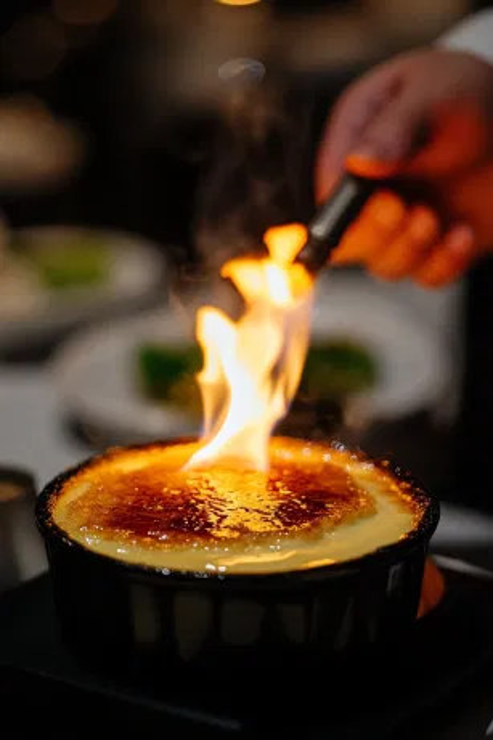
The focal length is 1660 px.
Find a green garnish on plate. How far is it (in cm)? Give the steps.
Location: (317, 376)
Edges: (140, 376), (374, 370)
Apparent size = √((374 - 140)² + (376 - 370)²) = 234 px
Physical size ≈ 13.9 cm
Distance = focal length · physical size / apparent size = 1660 · 13.9 / 234 = 98.6 cm
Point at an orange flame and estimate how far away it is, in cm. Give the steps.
Location: (252, 352)
Edges: (224, 461), (288, 227)
Apparent size = √((288 - 224)² + (461 - 227)²) = 243 px
Physical size ≈ 8.6 cm
Distance = focal length · physical size / apparent size = 1660 · 8.6 / 243 = 58.7 cm
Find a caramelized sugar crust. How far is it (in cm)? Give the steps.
Location: (211, 498)
Edges: (53, 504), (410, 501)
Apparent size = √((410 - 53)² + (504 - 501)²) = 357 px
Physical size ≈ 11.5 cm
Distance = focal length · physical size / apparent size = 1660 · 11.5 / 357 = 53.5 cm
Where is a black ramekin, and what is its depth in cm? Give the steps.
Location: (232, 607)
Edges: (58, 610), (418, 601)
Apparent size = √((418 - 58)² + (610 - 601)²) = 360 px
Physical size ≈ 10.8 cm
Distance = focal length · physical size / apparent size = 1660 · 10.8 / 360 = 49.8 cm
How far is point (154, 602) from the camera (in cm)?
49.6
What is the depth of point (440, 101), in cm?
71.6
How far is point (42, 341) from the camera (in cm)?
107.4
